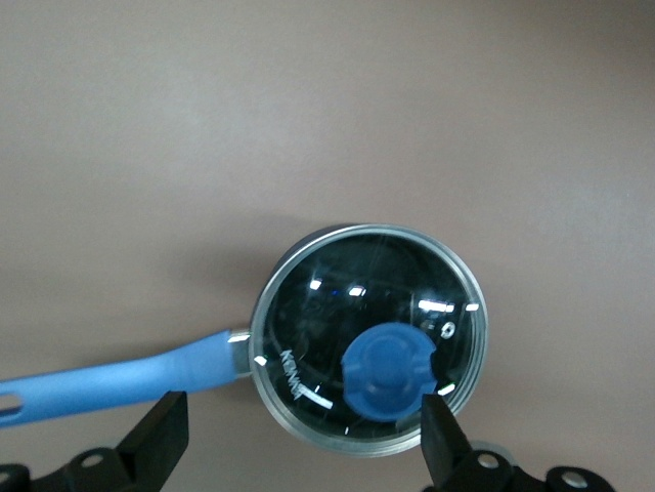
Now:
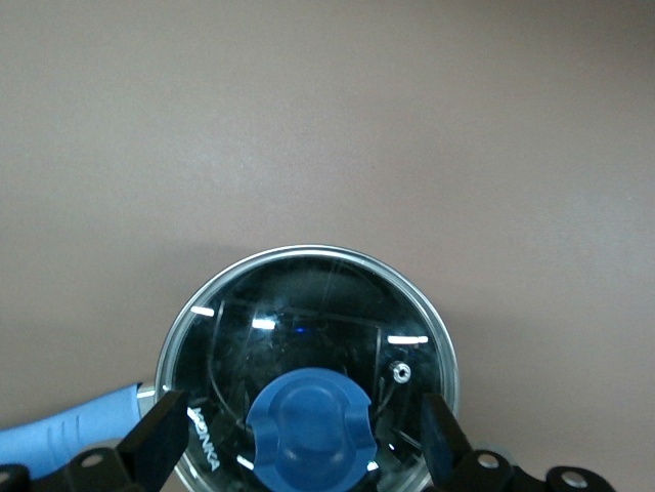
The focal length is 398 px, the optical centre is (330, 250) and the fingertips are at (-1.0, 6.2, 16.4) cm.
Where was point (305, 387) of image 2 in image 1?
[384, 338]
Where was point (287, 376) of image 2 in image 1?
[371, 330]
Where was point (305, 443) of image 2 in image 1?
[382, 378]
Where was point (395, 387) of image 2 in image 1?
[440, 342]
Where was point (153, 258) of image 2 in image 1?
[222, 224]
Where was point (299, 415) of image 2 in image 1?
[378, 358]
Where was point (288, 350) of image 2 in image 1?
[359, 309]
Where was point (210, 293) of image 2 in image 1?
[296, 261]
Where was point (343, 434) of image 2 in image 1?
[411, 372]
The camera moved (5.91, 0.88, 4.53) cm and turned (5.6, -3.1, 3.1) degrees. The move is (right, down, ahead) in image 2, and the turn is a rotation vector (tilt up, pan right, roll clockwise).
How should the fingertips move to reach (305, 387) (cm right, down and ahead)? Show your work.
Same point in image 1: (384, 338)
Lens distortion: small
With the camera's turn undone = (384, 338) rotated by (-5.6, 3.1, -3.1) degrees = (414, 377)
Parallax in x = 414 - 305 = 109 px
Pixels from centre = 414 - 330 = 84 px
Depth = (focal length * move right - pixels from centre * move ahead) / parallax = (398 * 5.91 - 84 * 4.53) / 109 = (2352.18 - 380.52) / 109 = 1971.66 / 109 = 18.1 cm
Right of the camera = (x - centre x) * depth / focal length = (305 - 330) * 18.1 / 398 = -1.1 cm
Down from the camera = (y - centre y) * depth / focal length = (387 - 250) * 18.1 / 398 = 6.2 cm
Offset = (right, down, depth) - fingertips = (-1.1, 6.2, 18.1) - (-1.0, 6.2, 16.4) = (-0.1, 0.0, 1.7) cm
Would closing now pinch that exact spot? no
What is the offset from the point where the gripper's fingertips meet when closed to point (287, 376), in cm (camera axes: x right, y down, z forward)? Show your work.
Same point in image 1: (371, 330)
Lens distortion: small
With the camera's turn undone = (371, 330) rotated by (-5.6, 3.1, -3.1) degrees = (400, 369)
Parallax in x = 400 - 287 = 113 px
Pixels from centre = 400 - 330 = 70 px
Depth = (focal length * move right - pixels from centre * move ahead) / parallax = (398 * 5.91 - 70 * 4.53) / 113 = (2352.18 - 317.1) / 113 = 2035.08 / 113 = 18.0 cm
Right of the camera = (x - centre x) * depth / focal length = (287 - 330) * 18.0 / 398 = -1.9 cm
Down from the camera = (y - centre y) * depth / focal length = (376 - 250) * 18.0 / 398 = 5.7 cm
Offset = (right, down, depth) - fingertips = (-1.9, 5.7, 18.0) - (-1.0, 6.2, 16.4) = (-0.9, -0.5, 1.6) cm
Would closing now pinch that exact spot? no
